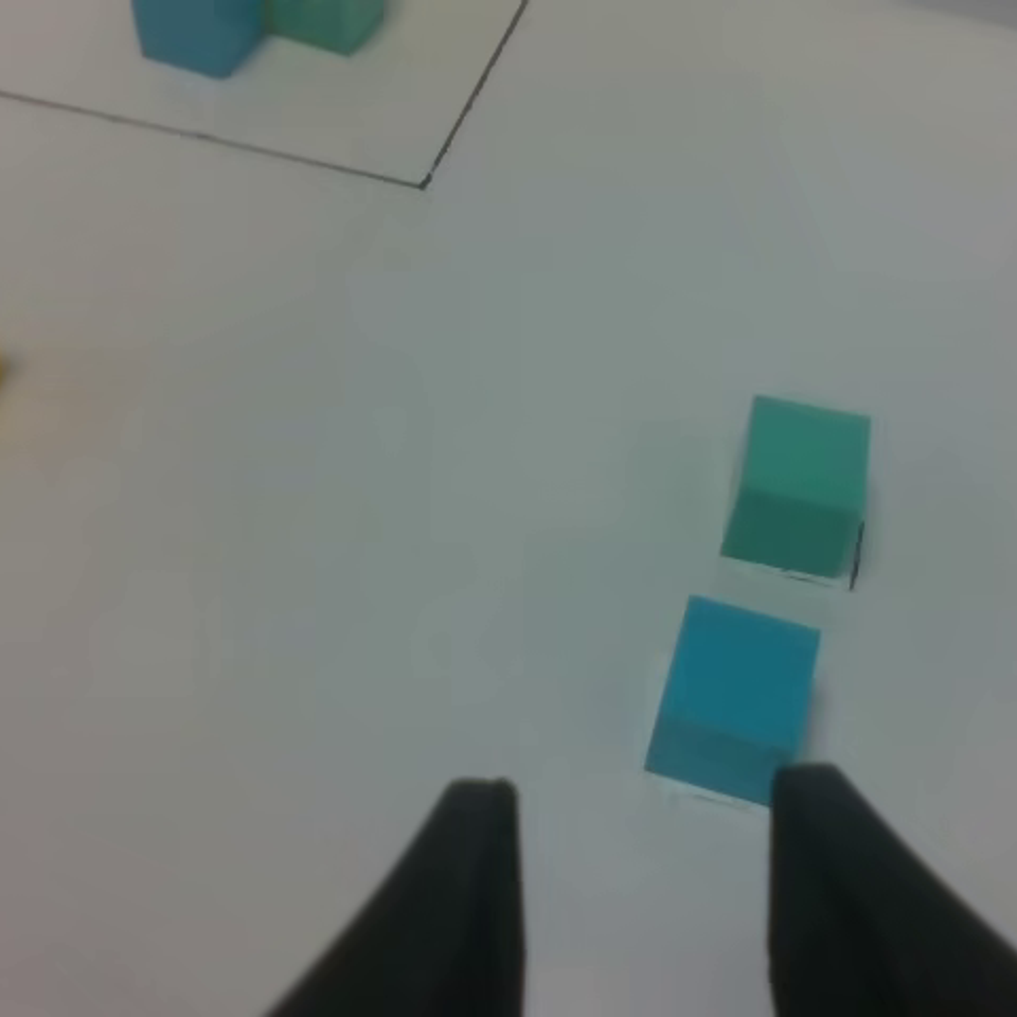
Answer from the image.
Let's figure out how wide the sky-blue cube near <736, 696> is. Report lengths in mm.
40 mm
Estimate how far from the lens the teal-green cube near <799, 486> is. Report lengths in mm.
405 mm
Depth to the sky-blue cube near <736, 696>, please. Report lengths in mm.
355 mm
